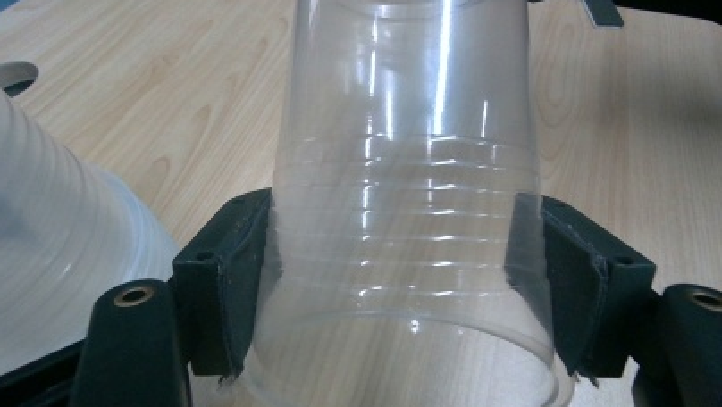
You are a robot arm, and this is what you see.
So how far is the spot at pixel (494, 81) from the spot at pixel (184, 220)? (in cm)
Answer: 18.3
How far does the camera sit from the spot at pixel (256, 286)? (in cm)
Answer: 8.9
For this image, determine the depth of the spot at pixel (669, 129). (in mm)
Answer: 247
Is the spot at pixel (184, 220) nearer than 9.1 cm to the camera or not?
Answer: no
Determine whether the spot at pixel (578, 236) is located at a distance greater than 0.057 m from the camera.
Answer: yes
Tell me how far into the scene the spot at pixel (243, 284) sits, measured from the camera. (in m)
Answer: 0.081
